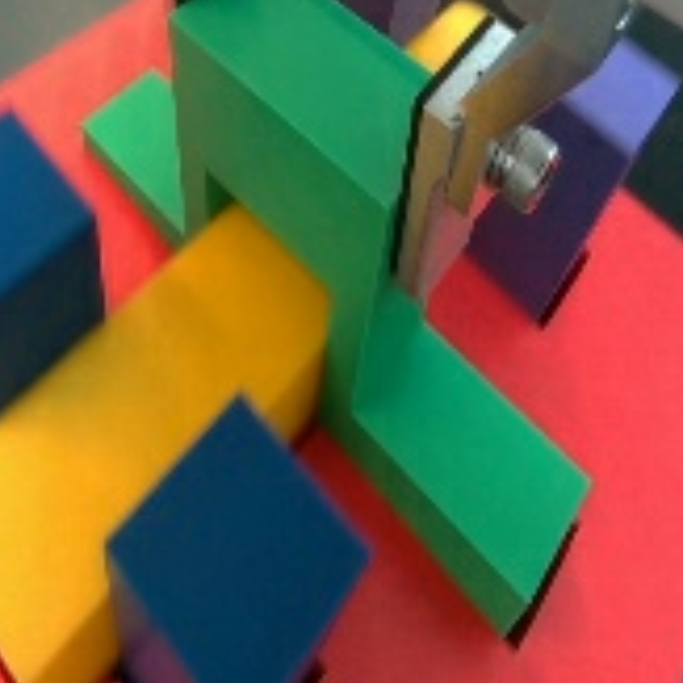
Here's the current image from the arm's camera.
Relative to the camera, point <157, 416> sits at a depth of 136 millimeters.
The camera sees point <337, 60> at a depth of 133 millimeters.
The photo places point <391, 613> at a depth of 159 millimeters.
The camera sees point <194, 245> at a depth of 156 millimeters.
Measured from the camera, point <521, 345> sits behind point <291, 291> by 44 millimeters.
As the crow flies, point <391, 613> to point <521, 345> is 75 millimeters.
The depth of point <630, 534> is 182 millimeters.
